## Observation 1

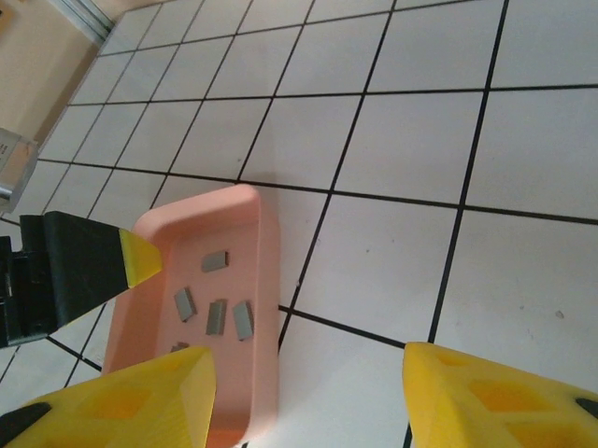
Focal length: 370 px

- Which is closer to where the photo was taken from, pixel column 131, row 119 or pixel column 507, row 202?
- pixel column 507, row 202
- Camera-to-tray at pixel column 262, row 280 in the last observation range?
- 26.0 centimeters
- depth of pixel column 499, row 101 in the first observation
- 27.0 centimeters
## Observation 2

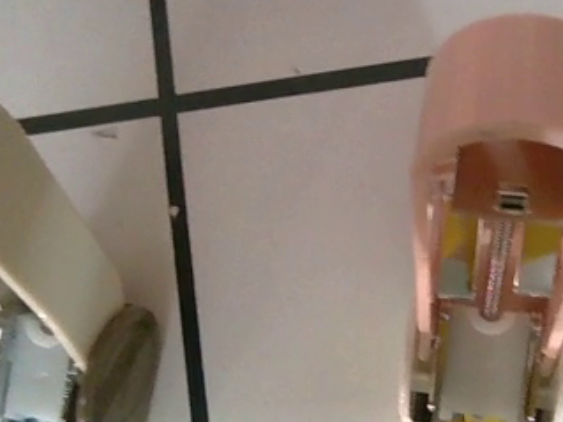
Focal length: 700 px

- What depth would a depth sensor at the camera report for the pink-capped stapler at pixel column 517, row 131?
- 6.3 centimeters
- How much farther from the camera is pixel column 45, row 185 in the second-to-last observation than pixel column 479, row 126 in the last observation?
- 44.6 centimeters
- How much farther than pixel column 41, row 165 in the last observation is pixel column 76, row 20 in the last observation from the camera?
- 5.4 centimeters
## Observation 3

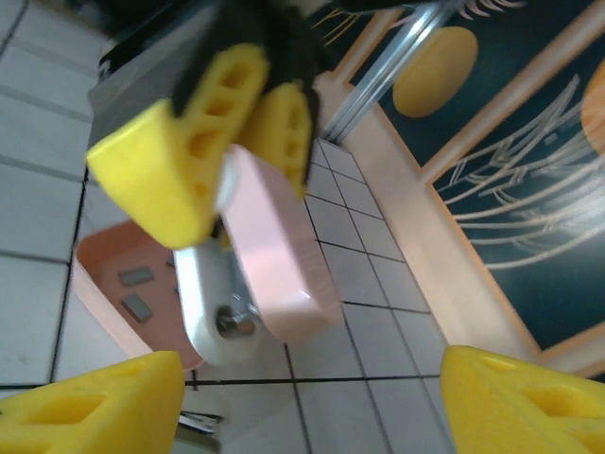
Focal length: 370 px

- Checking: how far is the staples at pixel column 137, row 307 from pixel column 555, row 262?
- 49.3 centimeters
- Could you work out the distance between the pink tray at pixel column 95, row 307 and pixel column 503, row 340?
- 49.3 centimeters
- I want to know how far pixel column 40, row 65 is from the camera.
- 43.2 centimeters
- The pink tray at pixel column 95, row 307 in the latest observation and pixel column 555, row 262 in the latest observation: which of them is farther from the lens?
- pixel column 555, row 262 in the latest observation
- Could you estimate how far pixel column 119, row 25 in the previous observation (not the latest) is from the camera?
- 15.4 centimeters
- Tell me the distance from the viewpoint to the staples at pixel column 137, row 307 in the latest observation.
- 30.9 centimeters
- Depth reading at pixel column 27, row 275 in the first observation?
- 18.2 centimeters
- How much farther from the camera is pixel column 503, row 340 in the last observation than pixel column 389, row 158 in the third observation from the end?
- 21.3 centimeters
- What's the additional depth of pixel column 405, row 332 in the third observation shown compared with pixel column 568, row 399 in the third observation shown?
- 45.0 centimeters
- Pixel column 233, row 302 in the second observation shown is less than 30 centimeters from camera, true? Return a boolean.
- true
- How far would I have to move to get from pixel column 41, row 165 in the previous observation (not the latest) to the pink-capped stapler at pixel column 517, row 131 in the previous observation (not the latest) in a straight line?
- 6.7 centimeters
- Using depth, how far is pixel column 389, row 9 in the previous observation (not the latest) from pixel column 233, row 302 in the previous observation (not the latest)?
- 6.7 centimeters
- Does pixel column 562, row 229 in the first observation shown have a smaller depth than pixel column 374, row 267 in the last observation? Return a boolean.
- true
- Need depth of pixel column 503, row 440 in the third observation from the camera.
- 6.5 centimeters
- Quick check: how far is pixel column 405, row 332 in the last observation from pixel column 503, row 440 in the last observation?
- 47.8 centimeters
